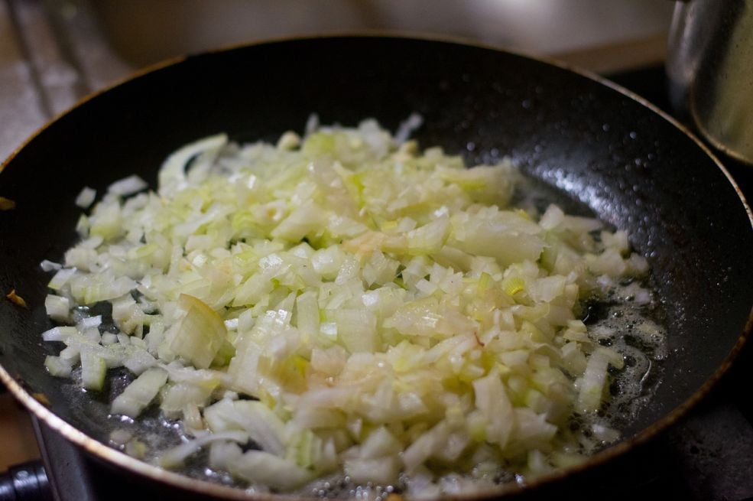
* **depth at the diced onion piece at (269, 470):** 12in
